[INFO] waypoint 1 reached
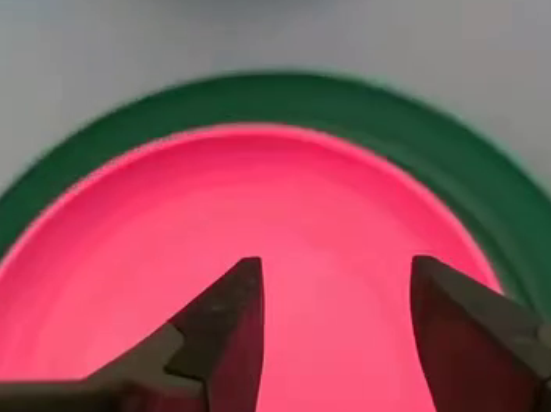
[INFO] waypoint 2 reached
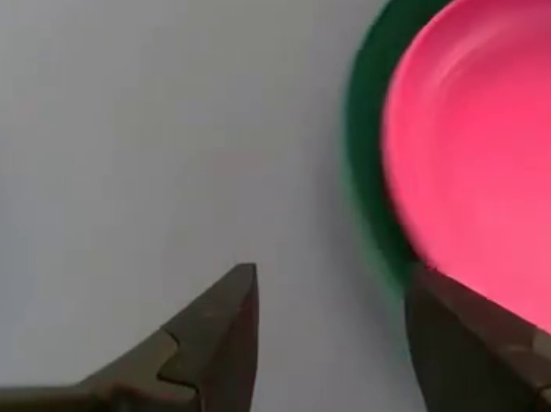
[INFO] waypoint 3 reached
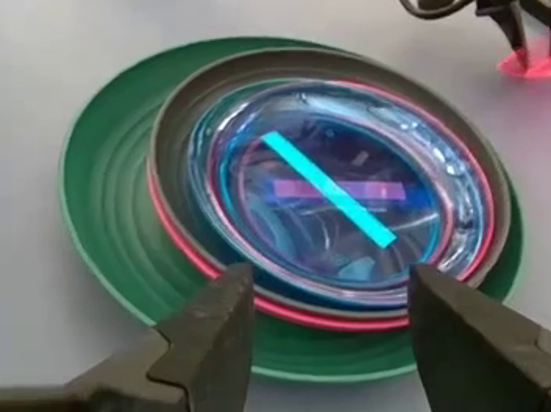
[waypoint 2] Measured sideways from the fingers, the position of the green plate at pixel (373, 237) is 2 centimetres to the right.
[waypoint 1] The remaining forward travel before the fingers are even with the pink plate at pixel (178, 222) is 10 centimetres.
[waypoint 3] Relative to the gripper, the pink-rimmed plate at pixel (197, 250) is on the left.
